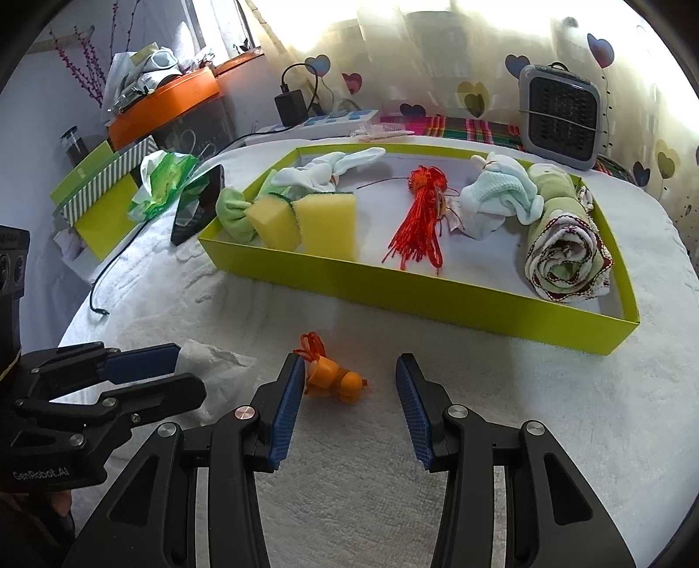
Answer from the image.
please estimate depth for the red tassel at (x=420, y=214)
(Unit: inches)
Around 6.3 in

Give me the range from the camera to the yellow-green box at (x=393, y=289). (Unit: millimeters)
Around 127 mm

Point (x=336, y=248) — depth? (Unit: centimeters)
Around 15.6 cm

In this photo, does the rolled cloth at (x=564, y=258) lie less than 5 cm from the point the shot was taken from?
No

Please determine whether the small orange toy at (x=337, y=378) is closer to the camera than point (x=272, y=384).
No

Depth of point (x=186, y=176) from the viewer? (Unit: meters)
Around 0.354 m

